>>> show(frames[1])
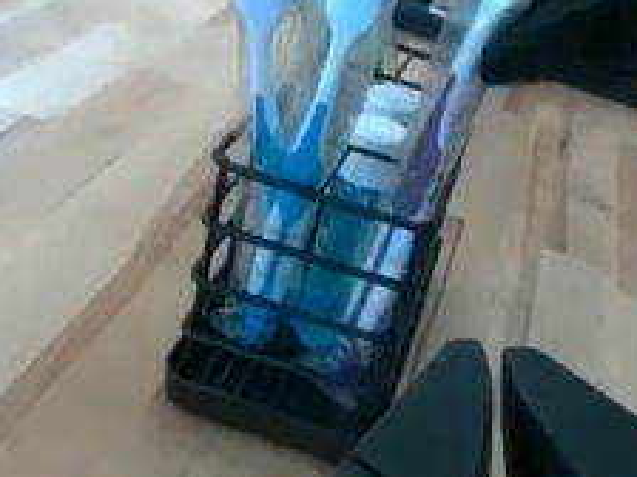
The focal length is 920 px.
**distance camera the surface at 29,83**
Approximately 500 millimetres.

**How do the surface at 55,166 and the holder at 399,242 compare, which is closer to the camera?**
The holder at 399,242.

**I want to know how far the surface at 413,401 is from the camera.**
Approximately 88 millimetres.

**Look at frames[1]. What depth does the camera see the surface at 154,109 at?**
Approximately 507 millimetres.

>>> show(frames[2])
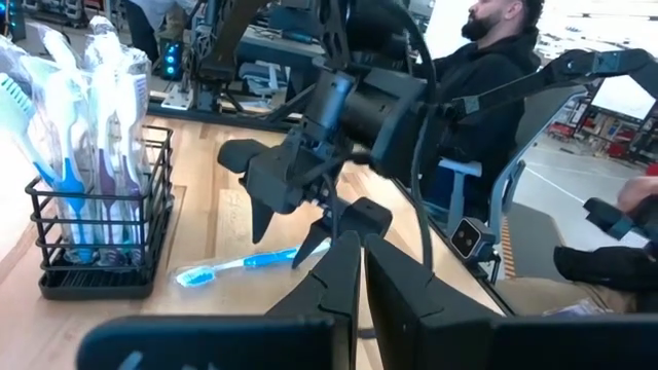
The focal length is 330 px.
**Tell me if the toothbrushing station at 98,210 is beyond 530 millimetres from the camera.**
No.

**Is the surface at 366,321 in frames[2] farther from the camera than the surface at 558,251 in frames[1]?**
No.

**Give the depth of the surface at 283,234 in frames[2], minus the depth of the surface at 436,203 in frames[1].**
120 millimetres.

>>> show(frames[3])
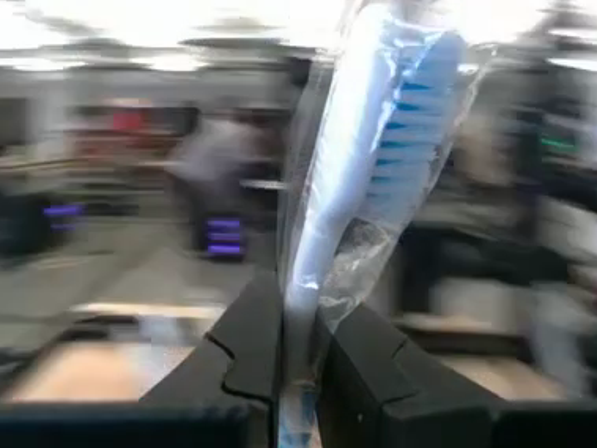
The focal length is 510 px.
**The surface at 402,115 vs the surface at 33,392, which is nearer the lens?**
The surface at 402,115.

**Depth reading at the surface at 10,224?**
Approximately 3416 millimetres.

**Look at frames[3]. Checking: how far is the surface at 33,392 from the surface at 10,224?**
Approximately 3318 millimetres.

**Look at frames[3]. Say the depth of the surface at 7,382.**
Approximately 608 millimetres.

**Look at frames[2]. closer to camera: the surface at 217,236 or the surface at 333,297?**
The surface at 333,297.

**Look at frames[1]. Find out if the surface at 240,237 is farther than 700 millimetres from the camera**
No.

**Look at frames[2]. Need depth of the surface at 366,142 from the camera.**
Approximately 262 millimetres.

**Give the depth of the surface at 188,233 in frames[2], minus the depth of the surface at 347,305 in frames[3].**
282 millimetres.

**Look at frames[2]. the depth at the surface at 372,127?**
Approximately 250 millimetres.

